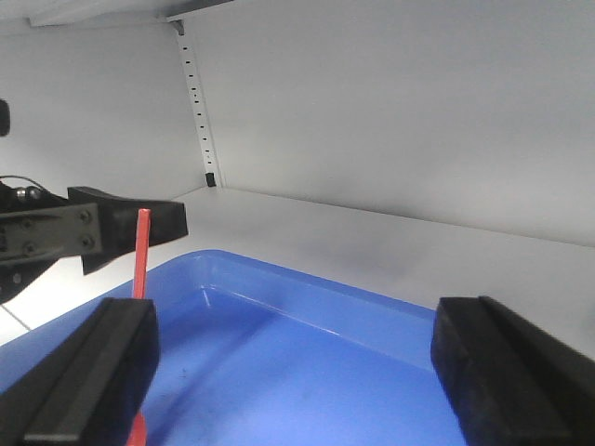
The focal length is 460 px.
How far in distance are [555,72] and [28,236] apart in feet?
1.32

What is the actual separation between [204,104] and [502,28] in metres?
0.45

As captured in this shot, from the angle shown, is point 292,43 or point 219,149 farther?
point 219,149

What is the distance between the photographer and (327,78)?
1.787 feet

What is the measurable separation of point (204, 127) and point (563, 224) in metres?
0.52

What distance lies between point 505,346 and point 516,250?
360mm

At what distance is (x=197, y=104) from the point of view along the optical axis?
71.8cm

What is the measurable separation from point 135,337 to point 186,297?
0.34 meters

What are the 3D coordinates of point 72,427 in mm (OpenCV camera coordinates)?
(-32, 32, 67)

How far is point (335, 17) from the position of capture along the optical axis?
51.1 cm

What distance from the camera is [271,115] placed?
0.63 meters

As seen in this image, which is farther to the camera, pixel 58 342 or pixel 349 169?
pixel 349 169

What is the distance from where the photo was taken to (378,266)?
43.1cm

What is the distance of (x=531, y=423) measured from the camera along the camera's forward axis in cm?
7.7

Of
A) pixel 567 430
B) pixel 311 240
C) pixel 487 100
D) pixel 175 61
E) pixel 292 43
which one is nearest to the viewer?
pixel 567 430

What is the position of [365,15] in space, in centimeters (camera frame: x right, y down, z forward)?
(7.2, -20.3, 48.6)

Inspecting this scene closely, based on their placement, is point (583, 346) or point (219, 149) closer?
point (583, 346)

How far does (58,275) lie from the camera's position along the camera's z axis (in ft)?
1.69

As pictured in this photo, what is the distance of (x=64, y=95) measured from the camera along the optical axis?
58.6 cm

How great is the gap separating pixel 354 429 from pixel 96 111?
534 millimetres

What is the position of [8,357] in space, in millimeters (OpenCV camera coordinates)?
(-203, 105, 327)

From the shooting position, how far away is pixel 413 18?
0.45 m

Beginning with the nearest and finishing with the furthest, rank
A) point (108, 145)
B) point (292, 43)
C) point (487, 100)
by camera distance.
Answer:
point (487, 100) < point (292, 43) < point (108, 145)
